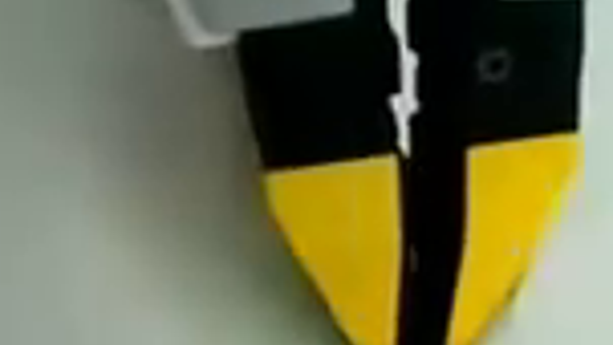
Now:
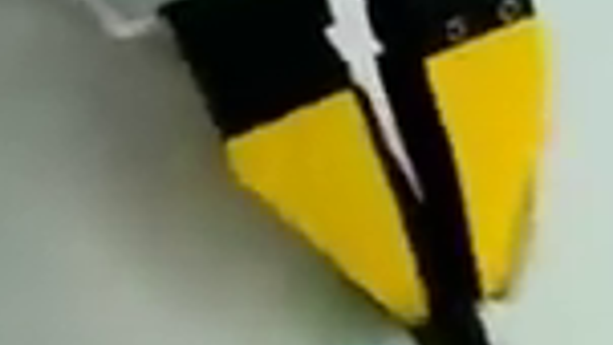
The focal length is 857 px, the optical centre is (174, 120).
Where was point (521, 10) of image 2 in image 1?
[567, 124]
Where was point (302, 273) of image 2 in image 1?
[286, 300]
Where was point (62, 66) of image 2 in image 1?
[93, 29]
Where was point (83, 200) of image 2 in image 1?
[89, 173]
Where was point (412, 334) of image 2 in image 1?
out of view
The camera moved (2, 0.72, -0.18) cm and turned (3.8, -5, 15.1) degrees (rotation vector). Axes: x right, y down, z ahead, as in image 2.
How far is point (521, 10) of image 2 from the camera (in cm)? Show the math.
In image 1: (567, 124)
Lens distortion: too large to triangulate
Estimated depth ≈ 11.7 cm
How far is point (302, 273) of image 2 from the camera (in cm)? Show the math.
In image 1: (286, 300)
Lens distortion: small
Without the rotation = (286, 300) rotated by (-3.8, 5, -15.1) degrees = (417, 317)
Parallax in x = 417 - 302 = 115 px
Pixels from centre = 417 - 174 = 243 px
Depth = (focal length * move right - pixels from centre * move ahead) / parallax = (857 * 2 - 243 * (-0.18)) / 115 = (1714 - (-43.74)) / 115 = 1757.74 / 115 = 15.3 cm
